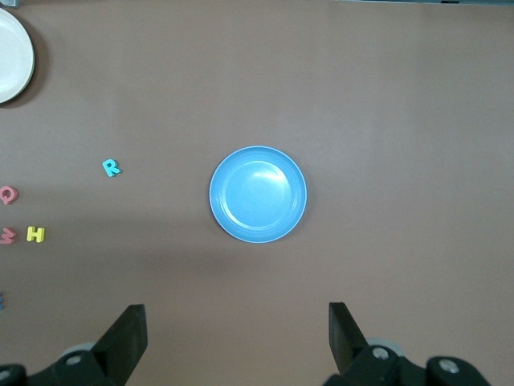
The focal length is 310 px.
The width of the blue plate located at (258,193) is 19.5 centimetres.
